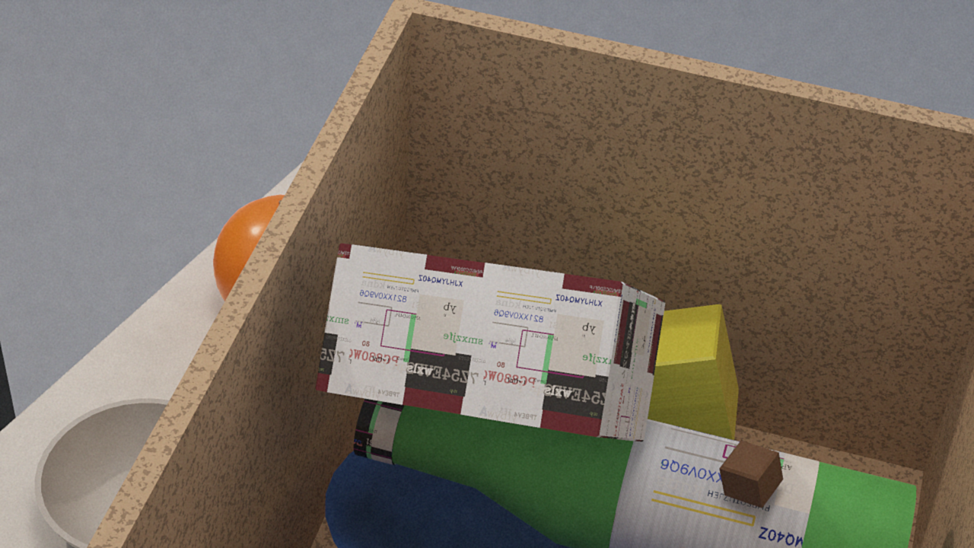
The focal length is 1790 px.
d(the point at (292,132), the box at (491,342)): 59.0 inches
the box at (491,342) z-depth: 26.5 inches
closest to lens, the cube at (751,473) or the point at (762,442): the cube at (751,473)
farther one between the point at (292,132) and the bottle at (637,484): the point at (292,132)
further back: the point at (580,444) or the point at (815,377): the point at (815,377)
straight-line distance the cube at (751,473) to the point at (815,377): 7.9 inches
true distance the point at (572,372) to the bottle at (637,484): 3.3 inches
